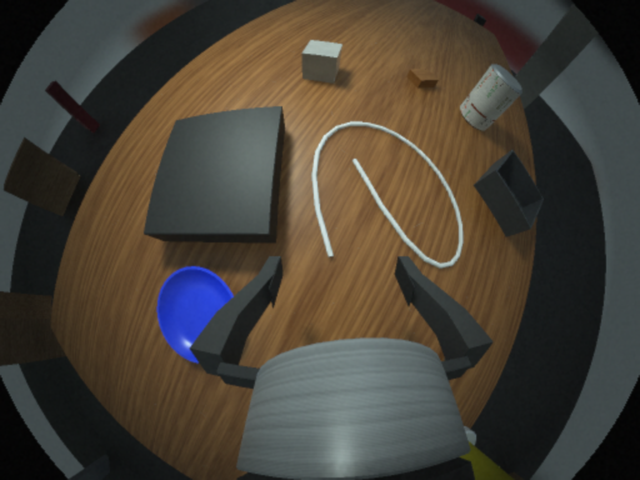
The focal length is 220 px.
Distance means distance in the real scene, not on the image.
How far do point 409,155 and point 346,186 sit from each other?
4.12 inches

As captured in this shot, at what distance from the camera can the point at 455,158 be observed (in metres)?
0.265

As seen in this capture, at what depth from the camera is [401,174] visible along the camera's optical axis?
0.252 metres

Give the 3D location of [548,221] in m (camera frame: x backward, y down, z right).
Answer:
(-1.218, -0.172, 2.164)

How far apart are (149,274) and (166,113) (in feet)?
0.900

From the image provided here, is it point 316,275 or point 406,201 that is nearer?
point 316,275

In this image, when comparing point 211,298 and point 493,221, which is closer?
point 211,298

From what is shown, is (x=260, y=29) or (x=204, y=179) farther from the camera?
(x=260, y=29)

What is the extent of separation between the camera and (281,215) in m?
0.234

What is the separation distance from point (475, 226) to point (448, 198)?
5.8 cm

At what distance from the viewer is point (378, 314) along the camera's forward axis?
0.217m

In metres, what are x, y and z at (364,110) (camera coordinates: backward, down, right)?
(-0.272, -0.189, 0.065)

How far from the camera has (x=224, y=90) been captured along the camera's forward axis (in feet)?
0.899

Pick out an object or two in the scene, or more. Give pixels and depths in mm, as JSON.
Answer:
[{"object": "bin", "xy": [504, 198], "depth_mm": 216}, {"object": "block", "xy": [421, 78], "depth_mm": 277}, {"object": "can", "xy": [490, 98], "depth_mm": 211}, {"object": "bowl", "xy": [189, 306], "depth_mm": 204}, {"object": "box", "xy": [220, 179], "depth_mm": 195}, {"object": "cube", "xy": [321, 60], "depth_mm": 241}]

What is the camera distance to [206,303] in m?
0.207

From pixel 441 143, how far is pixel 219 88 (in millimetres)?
373

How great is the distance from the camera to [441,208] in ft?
0.808

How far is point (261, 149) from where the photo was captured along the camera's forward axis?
203 millimetres
